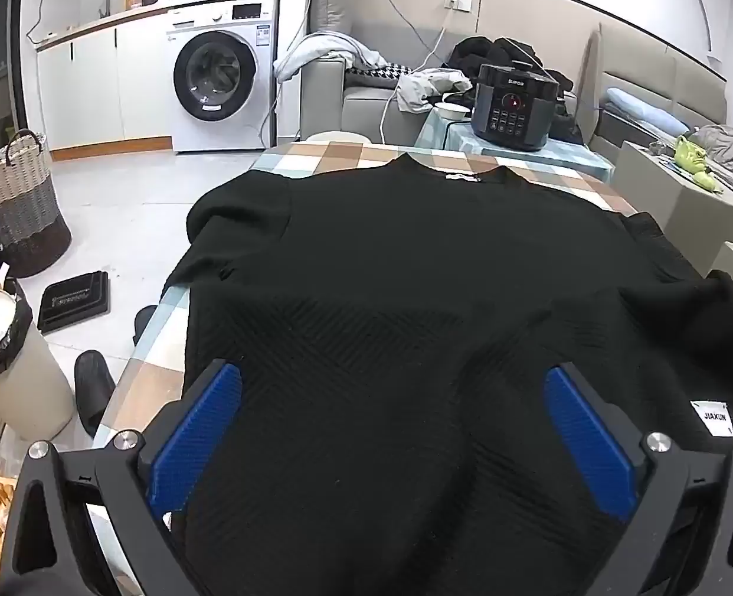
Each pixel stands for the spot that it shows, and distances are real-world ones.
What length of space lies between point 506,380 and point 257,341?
7.96 inches

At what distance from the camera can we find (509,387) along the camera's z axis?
0.265 metres

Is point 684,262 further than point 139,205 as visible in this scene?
No

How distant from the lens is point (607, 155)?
2.104 m

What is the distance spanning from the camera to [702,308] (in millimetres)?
264

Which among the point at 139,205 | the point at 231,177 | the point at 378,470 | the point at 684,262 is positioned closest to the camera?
the point at 378,470

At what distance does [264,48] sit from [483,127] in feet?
4.171

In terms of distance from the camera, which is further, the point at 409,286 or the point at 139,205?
the point at 139,205

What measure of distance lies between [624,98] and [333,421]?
3.210m

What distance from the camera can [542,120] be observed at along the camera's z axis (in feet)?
3.608

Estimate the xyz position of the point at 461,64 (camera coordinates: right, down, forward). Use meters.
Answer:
(0.575, -1.427, 1.856)

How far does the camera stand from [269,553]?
0.548ft

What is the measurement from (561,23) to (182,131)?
2.896 metres

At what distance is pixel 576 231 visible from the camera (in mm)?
514

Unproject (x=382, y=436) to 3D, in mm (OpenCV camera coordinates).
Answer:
(10, 96, 239)

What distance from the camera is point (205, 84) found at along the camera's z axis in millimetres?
1646

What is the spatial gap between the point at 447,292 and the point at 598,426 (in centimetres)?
30.9

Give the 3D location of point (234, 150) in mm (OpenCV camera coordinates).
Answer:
(-807, -858, 1959)

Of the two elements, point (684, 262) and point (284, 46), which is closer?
point (684, 262)

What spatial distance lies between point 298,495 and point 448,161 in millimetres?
699

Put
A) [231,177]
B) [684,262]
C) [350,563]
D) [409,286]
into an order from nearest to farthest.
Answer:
[350,563]
[409,286]
[684,262]
[231,177]

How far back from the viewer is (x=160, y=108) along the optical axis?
1734 mm

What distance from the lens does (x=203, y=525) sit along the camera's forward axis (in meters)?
0.171
